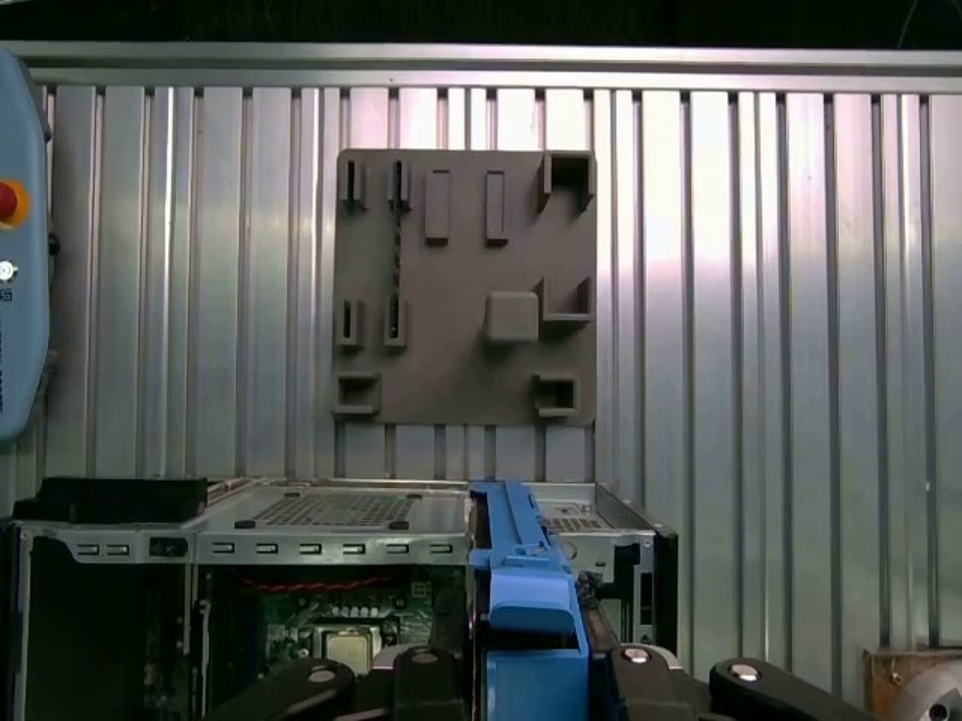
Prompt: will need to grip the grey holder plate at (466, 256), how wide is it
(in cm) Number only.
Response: 19.9

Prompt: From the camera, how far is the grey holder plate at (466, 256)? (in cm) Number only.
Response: 46.4

